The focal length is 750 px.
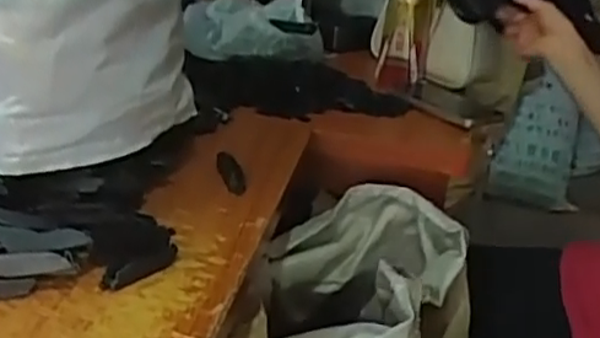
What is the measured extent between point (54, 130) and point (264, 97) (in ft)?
1.54

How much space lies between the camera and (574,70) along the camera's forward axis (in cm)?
111.6

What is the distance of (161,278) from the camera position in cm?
61.9

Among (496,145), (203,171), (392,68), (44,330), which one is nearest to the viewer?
(44,330)

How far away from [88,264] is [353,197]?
1.209 ft

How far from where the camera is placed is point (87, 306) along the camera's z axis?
0.57 m

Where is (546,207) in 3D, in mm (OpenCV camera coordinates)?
(711, 109, 2214)

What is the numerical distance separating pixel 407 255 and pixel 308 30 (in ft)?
1.43

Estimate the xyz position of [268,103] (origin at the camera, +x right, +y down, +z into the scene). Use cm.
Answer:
(-4.6, -9.3, 106.8)

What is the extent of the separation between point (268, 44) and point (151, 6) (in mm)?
489

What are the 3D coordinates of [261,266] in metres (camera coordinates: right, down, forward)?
(-0.044, 0.112, 0.867)

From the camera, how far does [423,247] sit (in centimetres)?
90.3

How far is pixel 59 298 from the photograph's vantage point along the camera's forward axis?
1.908ft

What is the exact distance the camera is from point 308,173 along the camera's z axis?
1047mm

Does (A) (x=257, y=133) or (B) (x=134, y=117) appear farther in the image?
(A) (x=257, y=133)

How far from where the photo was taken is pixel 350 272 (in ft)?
2.90

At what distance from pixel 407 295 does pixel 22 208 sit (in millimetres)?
349

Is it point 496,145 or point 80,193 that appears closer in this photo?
point 80,193

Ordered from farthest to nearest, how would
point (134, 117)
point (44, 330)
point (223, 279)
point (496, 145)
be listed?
1. point (496, 145)
2. point (134, 117)
3. point (223, 279)
4. point (44, 330)

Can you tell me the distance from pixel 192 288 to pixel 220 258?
0.172 ft

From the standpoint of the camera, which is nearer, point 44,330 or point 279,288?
point 44,330

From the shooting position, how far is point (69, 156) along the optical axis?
66.2cm

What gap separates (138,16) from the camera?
676 millimetres
